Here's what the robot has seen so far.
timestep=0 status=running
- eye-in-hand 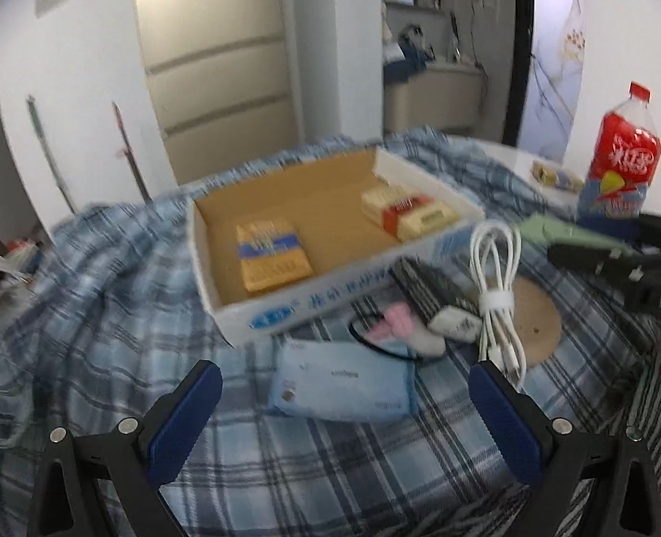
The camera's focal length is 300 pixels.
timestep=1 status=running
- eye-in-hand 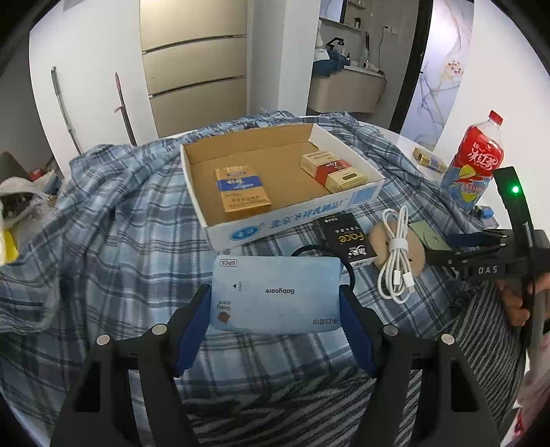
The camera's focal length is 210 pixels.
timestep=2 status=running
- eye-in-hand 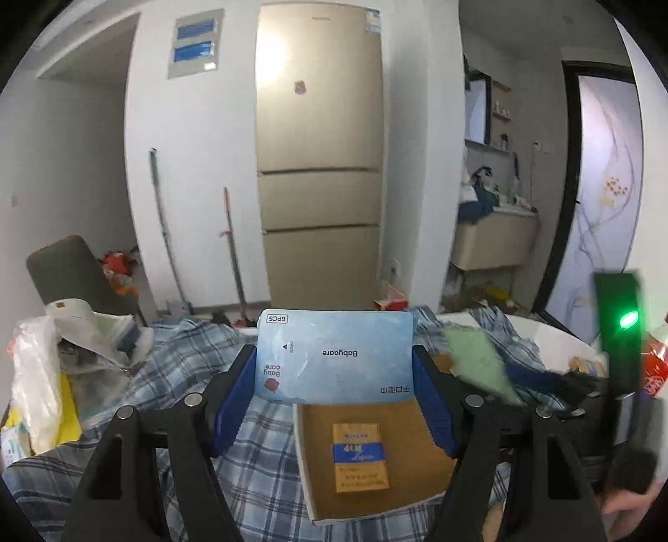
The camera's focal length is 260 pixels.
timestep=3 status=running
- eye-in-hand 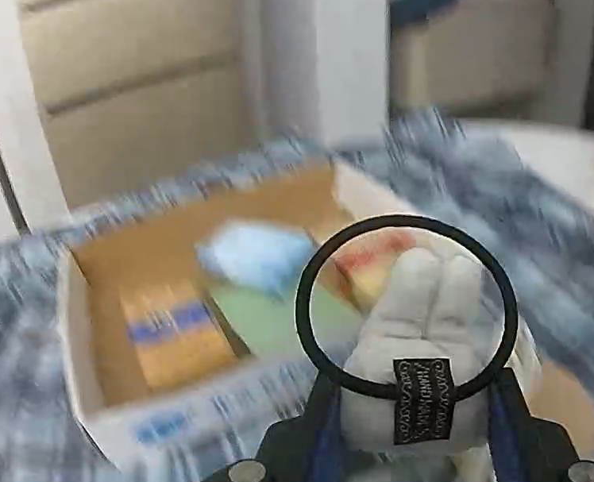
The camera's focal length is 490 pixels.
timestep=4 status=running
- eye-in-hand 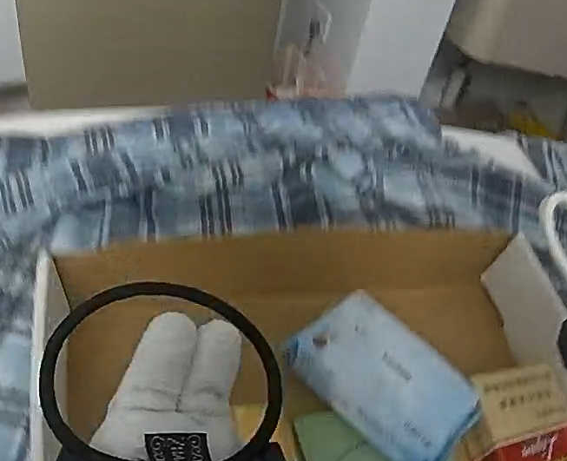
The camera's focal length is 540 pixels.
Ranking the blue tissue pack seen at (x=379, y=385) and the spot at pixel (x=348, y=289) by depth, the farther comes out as the spot at pixel (x=348, y=289).
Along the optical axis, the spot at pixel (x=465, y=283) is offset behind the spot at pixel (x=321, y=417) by 80 mm.
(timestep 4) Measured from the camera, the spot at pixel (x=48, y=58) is 964 mm away.
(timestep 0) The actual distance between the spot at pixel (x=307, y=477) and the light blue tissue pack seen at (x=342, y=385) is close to 59 mm.
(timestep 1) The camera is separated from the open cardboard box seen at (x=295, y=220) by 227 mm.
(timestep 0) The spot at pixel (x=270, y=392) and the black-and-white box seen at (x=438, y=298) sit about 116 mm from each other.
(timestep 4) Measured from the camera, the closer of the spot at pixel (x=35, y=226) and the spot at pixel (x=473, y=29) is the spot at pixel (x=35, y=226).
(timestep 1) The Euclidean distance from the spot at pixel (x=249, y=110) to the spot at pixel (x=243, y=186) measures 1693 mm.
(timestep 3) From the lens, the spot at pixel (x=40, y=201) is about 1562 mm away.
